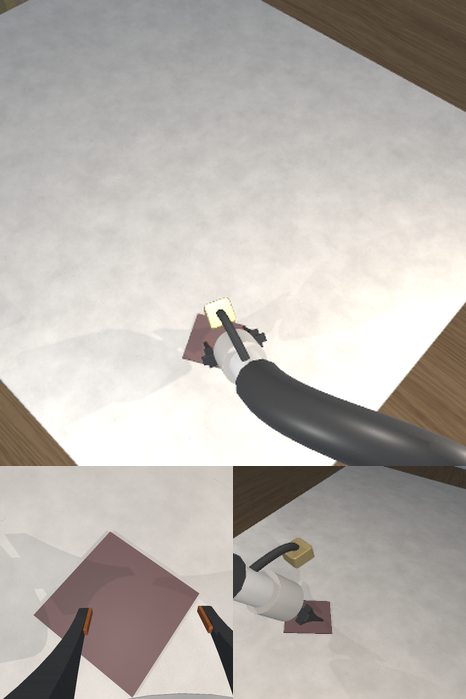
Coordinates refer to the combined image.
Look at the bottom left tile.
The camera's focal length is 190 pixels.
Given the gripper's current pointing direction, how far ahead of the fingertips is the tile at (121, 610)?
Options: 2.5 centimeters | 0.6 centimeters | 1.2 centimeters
2.5 centimeters
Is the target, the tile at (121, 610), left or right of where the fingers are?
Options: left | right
left
